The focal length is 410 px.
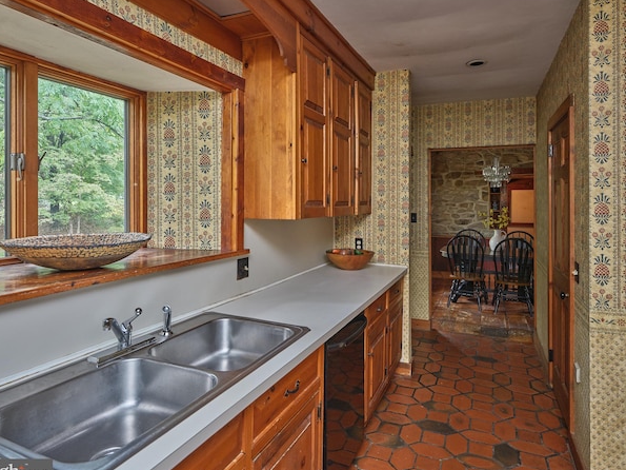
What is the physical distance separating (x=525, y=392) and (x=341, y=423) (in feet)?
6.30

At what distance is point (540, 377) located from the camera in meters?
3.32

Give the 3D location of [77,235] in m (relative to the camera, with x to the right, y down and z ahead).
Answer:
(-0.96, 0.00, 1.66)

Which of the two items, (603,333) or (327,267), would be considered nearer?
(603,333)

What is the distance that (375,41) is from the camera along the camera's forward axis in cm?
269

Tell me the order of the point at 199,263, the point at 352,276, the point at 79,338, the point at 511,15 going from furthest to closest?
the point at 352,276 → the point at 511,15 → the point at 199,263 → the point at 79,338

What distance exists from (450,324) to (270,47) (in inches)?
149

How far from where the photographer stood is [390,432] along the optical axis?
8.24 ft

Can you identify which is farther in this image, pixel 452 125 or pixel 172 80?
pixel 452 125

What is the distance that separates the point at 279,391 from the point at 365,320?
3.05ft

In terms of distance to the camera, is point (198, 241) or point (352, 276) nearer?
point (198, 241)

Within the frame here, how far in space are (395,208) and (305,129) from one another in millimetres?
1415

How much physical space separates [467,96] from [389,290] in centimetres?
243

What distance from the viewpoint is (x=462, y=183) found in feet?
24.4

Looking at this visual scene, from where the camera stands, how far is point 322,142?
2.44 meters

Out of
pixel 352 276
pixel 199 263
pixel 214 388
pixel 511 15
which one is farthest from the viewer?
pixel 352 276

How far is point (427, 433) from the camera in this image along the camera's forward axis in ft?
8.22

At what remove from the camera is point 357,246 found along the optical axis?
11.6 ft

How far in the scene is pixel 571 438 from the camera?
2.37 metres

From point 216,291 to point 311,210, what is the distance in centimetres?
69

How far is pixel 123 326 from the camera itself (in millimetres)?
1417

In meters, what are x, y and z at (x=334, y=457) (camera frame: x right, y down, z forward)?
(0.09, 0.96, 1.78)

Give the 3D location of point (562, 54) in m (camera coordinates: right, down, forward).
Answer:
(1.63, -1.18, 2.70)
